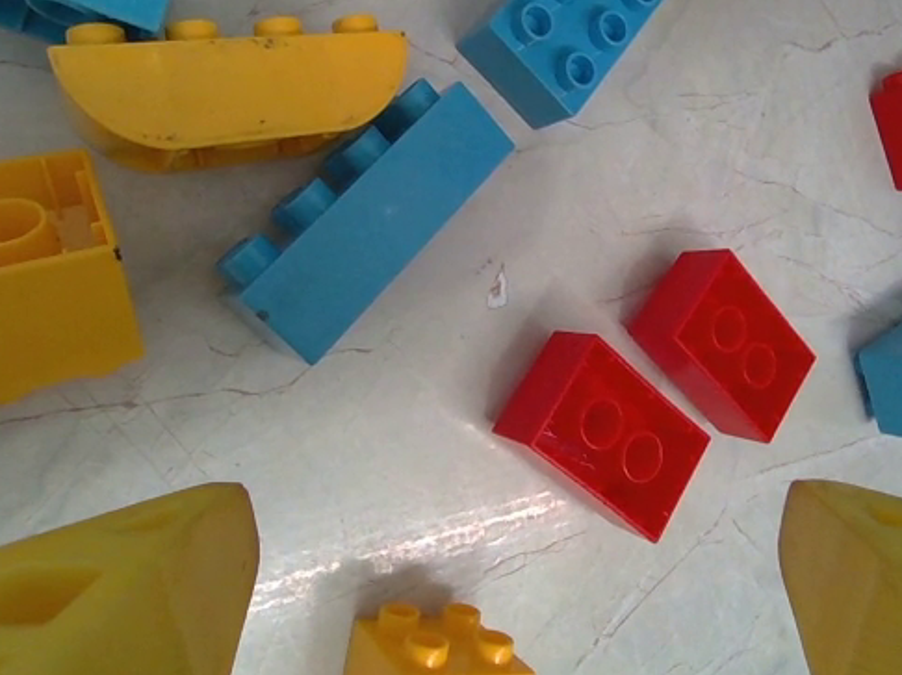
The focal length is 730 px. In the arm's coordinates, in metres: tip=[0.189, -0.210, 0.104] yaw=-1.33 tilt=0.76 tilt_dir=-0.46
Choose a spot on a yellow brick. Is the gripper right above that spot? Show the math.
Yellow brick: at (399, 651)
Going straight down, the gripper lands at: (317, 433)
Offset right in the image ~ 0.013 m
Offset up in the image ~ -0.044 m
Image right, in the arm's axes = (cos(yaw), sin(yaw)) = (cos(-1.33), sin(-1.33)) = (0.238, -0.971)
Image up, in the arm's axes = (-sin(yaw), cos(yaw)) = (0.971, 0.238)
Move = offset right * image right + offset up * image up = 0.013 * (0.238, -0.971) + (-0.044) * (0.971, 0.238) = (-0.040, -0.023) m
Target = tip + move = (0.189, -0.210) + (-0.040, -0.023) = (0.149, -0.233) m
Length of the move = sqrt((-0.040)**2 + (-0.023)**2) = 0.046 m
Lined up (within 0.02 m)? 0.046 >= 0.02, so no
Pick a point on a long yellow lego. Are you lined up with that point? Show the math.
Long yellow lego: at (190, 101)
Going straight down, the gripper lands at: (317, 433)
Offset right in the image ~ -0.033 m
Offset up in the image ~ 0.065 m
Image right, in the arm's axes = (cos(yaw), sin(yaw)) = (cos(-1.33), sin(-1.33)) = (0.238, -0.971)
Image up, in the arm's axes = (-sin(yaw), cos(yaw)) = (0.971, 0.238)
Move = offset right * image right + offset up * image up = -0.033 * (0.238, -0.971) + 0.065 * (0.971, 0.238) = (0.055, 0.048) m
Target = tip + move = (0.189, -0.210) + (0.055, 0.048) = (0.244, -0.162) m
Length of the move = sqrt(0.055**2 + 0.048**2) = 0.073 m
Lined up (within 0.02 m)? 0.073 >= 0.02, so no
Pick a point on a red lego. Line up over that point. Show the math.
Red lego: at (585, 412)
Going straight down, the gripper lands at: (317, 433)
Offset right in the image ~ 0.058 m
Offset up in the image ~ 0.003 m
Image right, in the arm's axes = (cos(yaw), sin(yaw)) = (cos(-1.33), sin(-1.33)) = (0.238, -0.971)
Image up, in the arm's axes = (-sin(yaw), cos(yaw)) = (0.971, 0.238)
Move = offset right * image right + offset up * image up = 0.058 * (0.238, -0.971) + 0.003 * (0.971, 0.238) = (0.017, -0.056) m
Target = tip + move = (0.189, -0.210) + (0.017, -0.056) = (0.206, -0.266) m
Length of the move = sqrt(0.017**2 + (-0.056)**2) = 0.059 m
Lined up before the move (within 0.02 m)? 0.059 >= 0.02, so no
